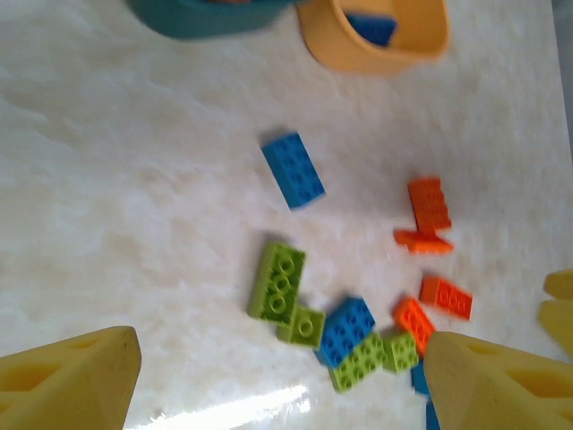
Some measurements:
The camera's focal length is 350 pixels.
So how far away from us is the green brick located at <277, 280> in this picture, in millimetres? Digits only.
294
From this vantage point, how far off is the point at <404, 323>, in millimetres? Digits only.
362
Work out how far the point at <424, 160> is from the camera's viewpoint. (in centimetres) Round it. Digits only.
43
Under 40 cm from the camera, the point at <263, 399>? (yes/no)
Yes.
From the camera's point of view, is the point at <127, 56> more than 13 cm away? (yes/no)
Yes.
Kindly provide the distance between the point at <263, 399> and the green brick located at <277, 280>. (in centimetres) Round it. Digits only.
10
